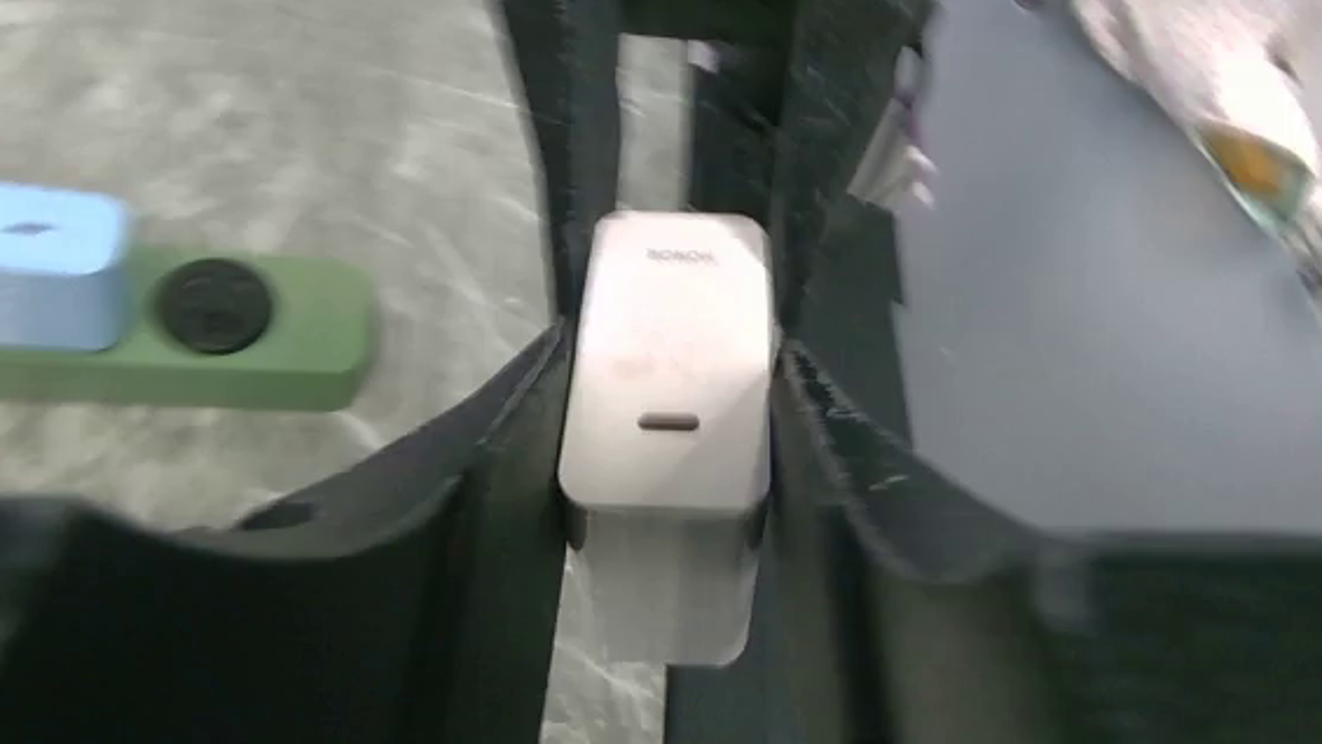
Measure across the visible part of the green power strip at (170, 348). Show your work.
Physical span ≈ 5.1 cm
Endpoints: (169, 406), (174, 251)
Span in pixels = √((174 - 169)² + (406 - 251)²) = 155 px
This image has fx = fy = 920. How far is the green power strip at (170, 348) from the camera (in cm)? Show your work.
Depth = focal length · physical span / span in pixels = 920 · 5.1 / 155 = 30.3 cm
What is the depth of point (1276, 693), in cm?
3.0
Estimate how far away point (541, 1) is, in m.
0.132
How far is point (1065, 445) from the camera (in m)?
0.470
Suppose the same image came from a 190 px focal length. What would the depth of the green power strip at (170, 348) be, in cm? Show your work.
Depth = focal length · physical span / span in pixels = 190 · 5.1 / 155 = 6.3 cm
